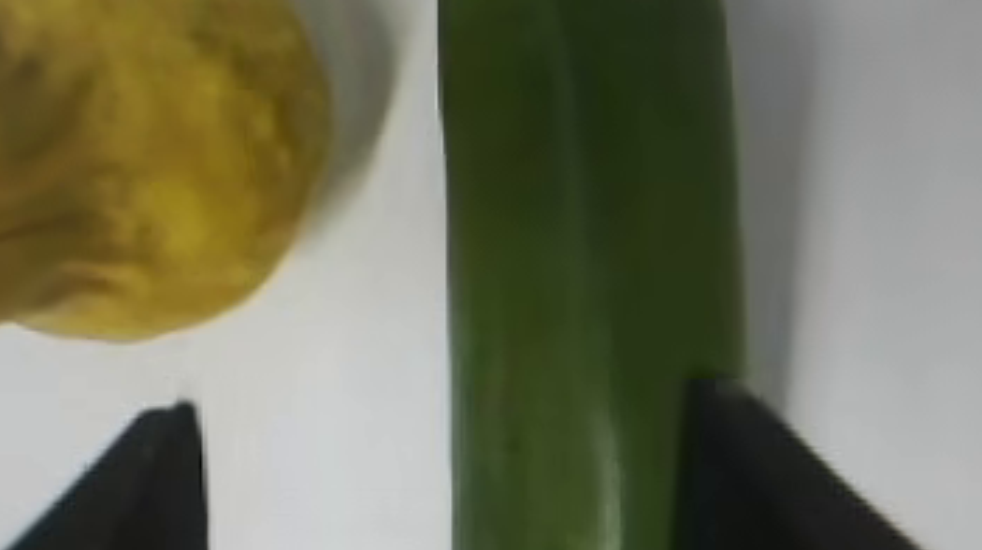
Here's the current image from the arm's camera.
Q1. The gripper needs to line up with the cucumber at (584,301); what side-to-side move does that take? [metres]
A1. 0.020 metres right

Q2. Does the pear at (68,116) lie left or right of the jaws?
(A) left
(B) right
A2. A

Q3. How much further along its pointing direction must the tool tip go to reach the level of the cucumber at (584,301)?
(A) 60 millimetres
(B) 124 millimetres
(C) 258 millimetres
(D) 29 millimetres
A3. A

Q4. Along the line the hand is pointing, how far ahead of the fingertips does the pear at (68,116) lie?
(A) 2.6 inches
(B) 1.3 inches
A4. A

